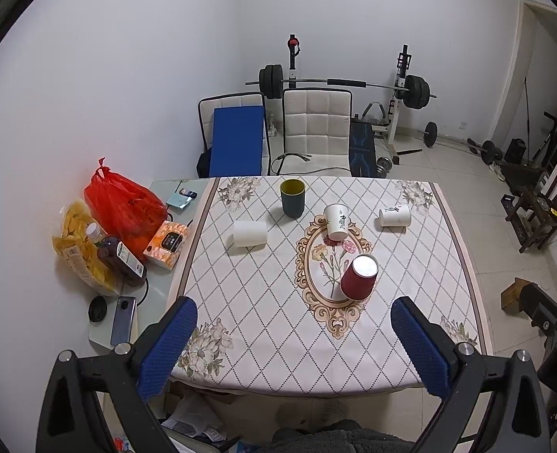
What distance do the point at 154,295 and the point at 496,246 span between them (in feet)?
7.622

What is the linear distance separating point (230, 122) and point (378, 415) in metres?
1.719

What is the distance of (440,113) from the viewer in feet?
6.631

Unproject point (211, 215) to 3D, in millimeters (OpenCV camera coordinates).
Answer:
(-221, -36, 761)

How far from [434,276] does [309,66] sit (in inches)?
84.01

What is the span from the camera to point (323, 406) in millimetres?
887

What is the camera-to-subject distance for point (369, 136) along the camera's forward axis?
1951mm

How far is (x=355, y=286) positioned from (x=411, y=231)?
31.4 centimetres

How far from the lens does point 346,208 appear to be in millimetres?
681

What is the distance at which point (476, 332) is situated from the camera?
0.412 metres

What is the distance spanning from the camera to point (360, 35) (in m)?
1.548

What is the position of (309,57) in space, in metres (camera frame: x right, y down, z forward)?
(0.269, -1.580, 1.807)

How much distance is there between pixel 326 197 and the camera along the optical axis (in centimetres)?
77.4

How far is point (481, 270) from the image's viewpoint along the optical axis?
130.3 cm

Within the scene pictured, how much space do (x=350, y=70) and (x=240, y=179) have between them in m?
1.841

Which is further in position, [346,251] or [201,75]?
[201,75]

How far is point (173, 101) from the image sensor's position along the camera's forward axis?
3.076 ft

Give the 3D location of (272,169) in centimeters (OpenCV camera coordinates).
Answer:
(-3.5, -33.0, 134.7)

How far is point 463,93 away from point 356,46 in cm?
134.6

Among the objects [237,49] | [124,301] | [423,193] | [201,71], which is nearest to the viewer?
[124,301]

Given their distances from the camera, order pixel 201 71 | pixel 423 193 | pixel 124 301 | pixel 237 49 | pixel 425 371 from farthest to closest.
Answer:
1. pixel 237 49
2. pixel 201 71
3. pixel 423 193
4. pixel 124 301
5. pixel 425 371

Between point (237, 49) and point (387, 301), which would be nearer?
point (387, 301)
